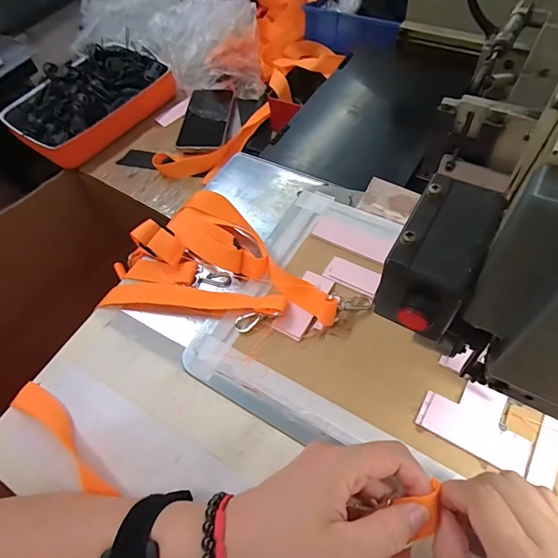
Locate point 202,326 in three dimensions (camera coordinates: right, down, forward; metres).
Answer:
(-0.072, 0.046, 0.371)

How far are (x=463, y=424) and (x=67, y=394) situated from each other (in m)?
0.336

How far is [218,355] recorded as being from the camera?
0.353 m

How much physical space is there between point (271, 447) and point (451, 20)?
1.943ft

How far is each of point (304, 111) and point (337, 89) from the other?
6.6 centimetres

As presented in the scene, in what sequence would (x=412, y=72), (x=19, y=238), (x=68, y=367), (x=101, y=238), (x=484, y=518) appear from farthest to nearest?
1. (x=101, y=238)
2. (x=19, y=238)
3. (x=412, y=72)
4. (x=68, y=367)
5. (x=484, y=518)

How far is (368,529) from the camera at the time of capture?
21.3 centimetres

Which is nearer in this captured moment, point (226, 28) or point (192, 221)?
point (192, 221)

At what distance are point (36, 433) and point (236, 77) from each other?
0.615 m

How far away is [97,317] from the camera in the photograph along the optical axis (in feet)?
1.270

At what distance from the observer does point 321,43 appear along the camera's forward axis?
0.720 meters

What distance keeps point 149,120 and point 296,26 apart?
31.4 centimetres

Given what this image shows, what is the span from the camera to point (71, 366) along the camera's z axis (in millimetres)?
363

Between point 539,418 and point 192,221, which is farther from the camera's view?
point 192,221

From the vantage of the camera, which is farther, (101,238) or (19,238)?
(101,238)

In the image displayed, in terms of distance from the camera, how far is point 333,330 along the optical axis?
35.7 centimetres

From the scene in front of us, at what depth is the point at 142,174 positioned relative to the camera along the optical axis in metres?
0.637

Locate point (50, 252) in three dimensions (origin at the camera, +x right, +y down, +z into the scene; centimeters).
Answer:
(-40.7, -4.6, 70.1)

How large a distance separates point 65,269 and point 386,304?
2.331 ft

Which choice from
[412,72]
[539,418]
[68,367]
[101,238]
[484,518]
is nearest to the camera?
[484,518]

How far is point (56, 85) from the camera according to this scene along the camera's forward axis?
0.706m

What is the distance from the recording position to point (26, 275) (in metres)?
0.687

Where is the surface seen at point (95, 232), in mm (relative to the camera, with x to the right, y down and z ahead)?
(-352, -89, 758)
